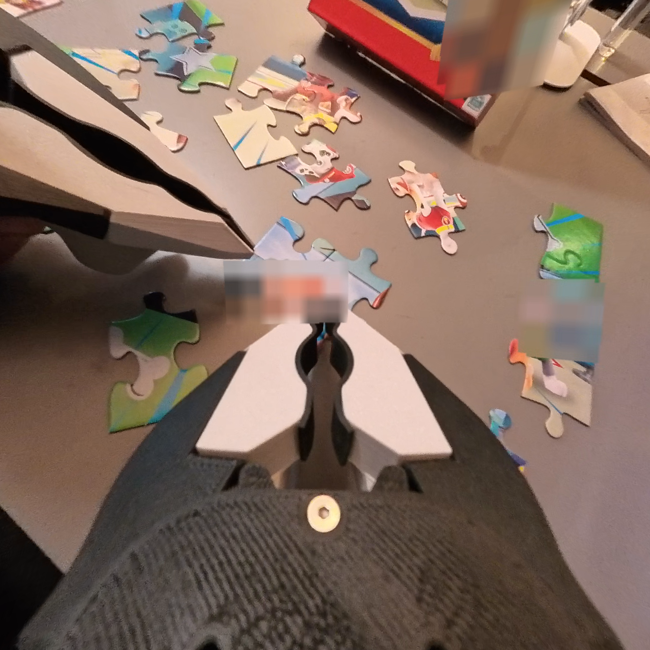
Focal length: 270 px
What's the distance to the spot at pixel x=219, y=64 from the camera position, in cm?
Looks like 23.3 centimetres.
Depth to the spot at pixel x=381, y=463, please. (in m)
0.068 metres.
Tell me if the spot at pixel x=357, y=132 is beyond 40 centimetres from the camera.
no
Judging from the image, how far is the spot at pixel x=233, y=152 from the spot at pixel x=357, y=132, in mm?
Roughly 105 millimetres in a straight line.
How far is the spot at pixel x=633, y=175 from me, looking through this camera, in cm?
Somewhere near 25.6 centimetres.
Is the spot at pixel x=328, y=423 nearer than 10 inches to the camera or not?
yes
